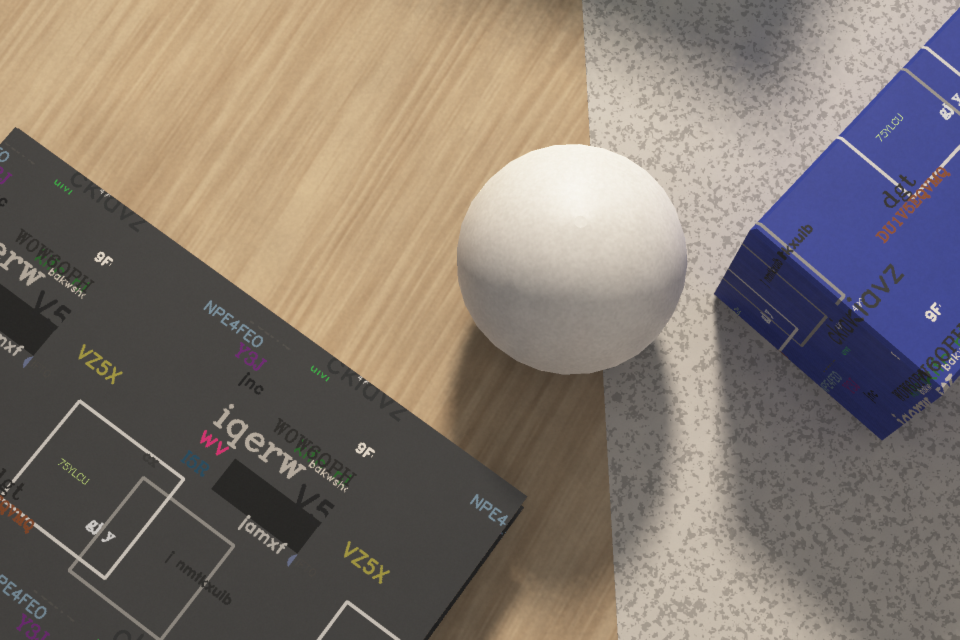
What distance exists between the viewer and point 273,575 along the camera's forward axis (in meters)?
0.287

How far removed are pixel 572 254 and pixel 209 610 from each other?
0.299ft

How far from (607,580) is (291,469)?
0.064 metres

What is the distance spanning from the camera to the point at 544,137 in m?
0.325

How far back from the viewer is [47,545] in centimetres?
28.7

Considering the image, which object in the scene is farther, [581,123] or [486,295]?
[581,123]

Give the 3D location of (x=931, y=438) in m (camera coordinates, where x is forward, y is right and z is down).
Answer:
(0.310, 0.088, 0.023)

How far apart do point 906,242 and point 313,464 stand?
0.114 meters

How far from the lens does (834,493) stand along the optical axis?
306 mm

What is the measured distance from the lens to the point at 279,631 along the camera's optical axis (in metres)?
0.284

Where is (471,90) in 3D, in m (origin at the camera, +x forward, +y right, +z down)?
(0.328, -0.002, -0.047)

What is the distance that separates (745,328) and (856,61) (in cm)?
6.4

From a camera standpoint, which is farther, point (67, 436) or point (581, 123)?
point (581, 123)

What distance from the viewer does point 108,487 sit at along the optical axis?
0.952ft

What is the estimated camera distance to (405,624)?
0.285 metres

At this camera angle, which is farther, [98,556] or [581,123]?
[581,123]

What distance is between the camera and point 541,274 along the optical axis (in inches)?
10.84

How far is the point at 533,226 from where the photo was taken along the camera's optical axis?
0.906ft

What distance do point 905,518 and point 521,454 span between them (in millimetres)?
75

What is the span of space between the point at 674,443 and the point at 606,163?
60mm

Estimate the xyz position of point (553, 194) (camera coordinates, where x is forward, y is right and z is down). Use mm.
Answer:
(277, 13, -22)
